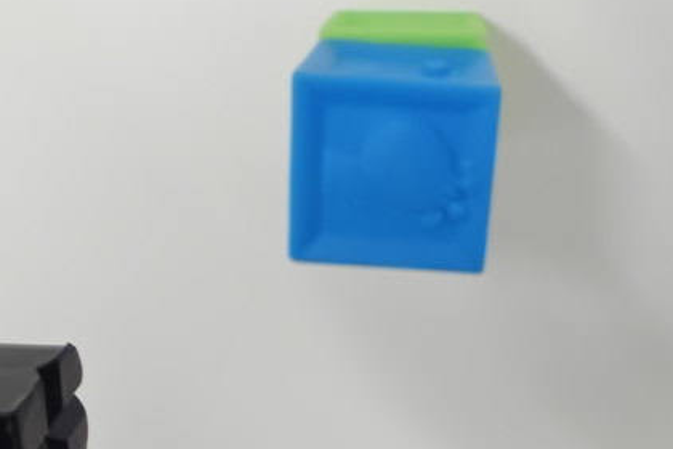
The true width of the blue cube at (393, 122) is 53 millimetres.
